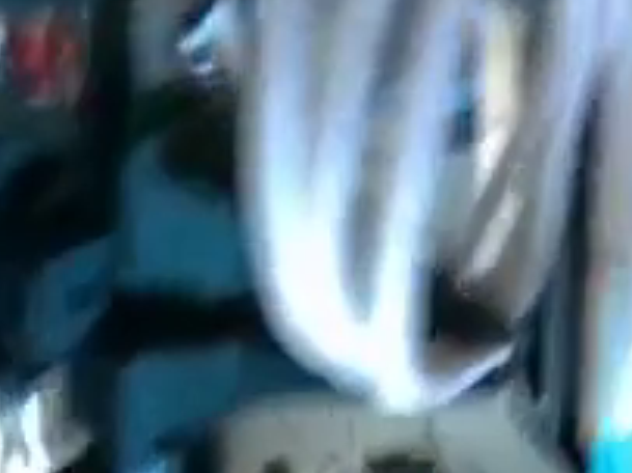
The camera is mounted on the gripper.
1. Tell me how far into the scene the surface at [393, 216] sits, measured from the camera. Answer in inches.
It's roughly 4.9 inches from the lens.
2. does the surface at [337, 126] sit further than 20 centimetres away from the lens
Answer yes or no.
No
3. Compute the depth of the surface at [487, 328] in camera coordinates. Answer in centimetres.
The camera is 19.4 centimetres from the surface at [487, 328].
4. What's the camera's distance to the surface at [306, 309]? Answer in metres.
0.138 metres, roughly.
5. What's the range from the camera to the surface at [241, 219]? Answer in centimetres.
19.6 centimetres, roughly.
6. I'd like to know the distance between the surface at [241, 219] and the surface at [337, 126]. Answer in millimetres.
Roughly 79 millimetres.
